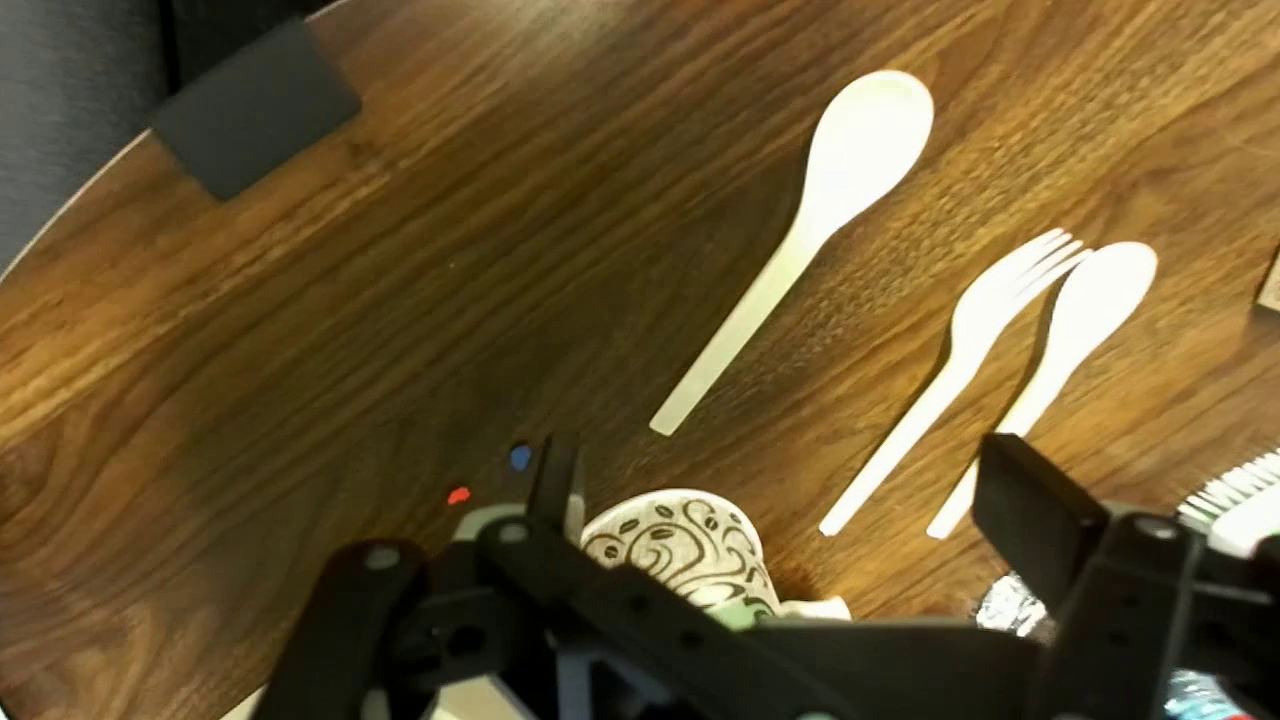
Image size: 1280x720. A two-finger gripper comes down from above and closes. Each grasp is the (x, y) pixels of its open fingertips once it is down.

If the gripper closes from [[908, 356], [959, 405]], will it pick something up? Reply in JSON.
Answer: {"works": true}

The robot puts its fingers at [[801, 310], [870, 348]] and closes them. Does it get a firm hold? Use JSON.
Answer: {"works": false, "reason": "misses"}

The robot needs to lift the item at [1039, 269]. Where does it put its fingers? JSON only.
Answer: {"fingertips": [[910, 347], [990, 377]]}

